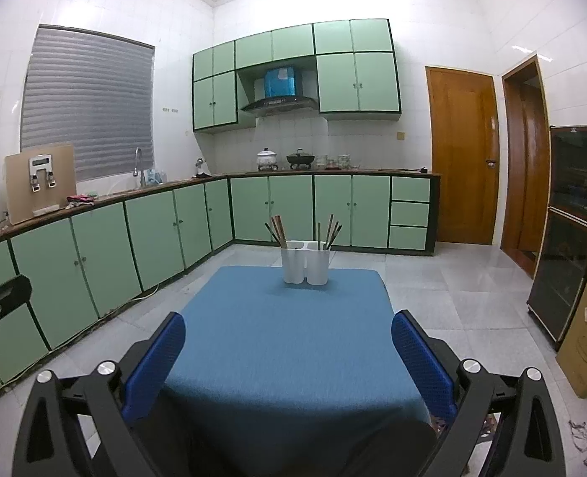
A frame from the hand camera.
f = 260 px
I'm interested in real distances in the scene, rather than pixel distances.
Going straight from pixel (241, 67) to pixel (233, 431) covers 300 centimetres.
Along the camera's viewing axis, pixel (241, 67) is 232 centimetres out.
Pixel (233, 431) appears at a camera distance of 39 centimetres.
For pixel (346, 261) versus pixel (209, 36), closer to the camera is pixel (346, 261).
